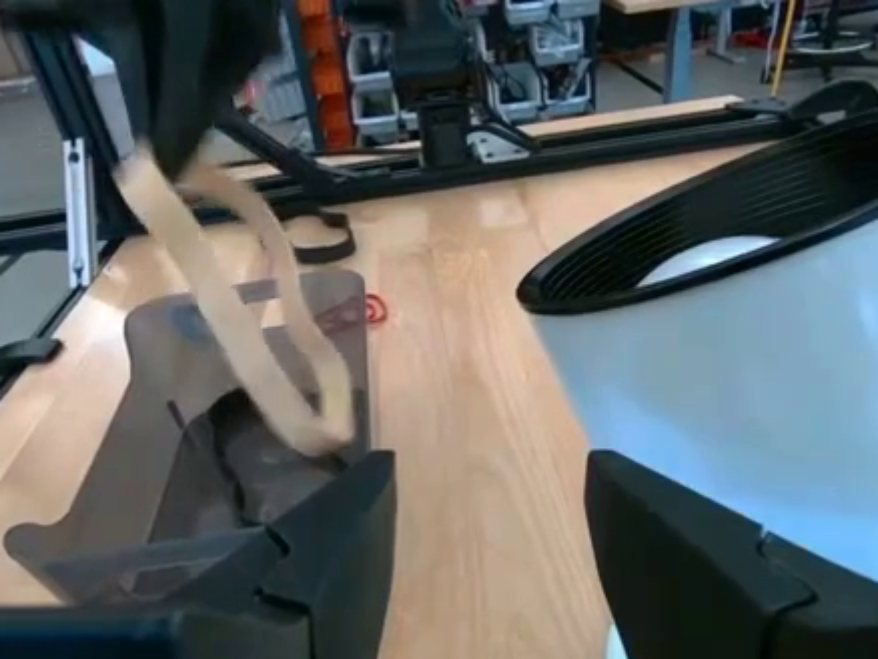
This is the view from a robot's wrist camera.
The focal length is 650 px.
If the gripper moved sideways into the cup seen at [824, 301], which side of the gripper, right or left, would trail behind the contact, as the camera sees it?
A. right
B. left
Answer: B
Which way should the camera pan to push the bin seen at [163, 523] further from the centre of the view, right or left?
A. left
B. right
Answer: B
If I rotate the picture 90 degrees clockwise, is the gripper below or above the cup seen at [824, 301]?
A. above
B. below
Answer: A
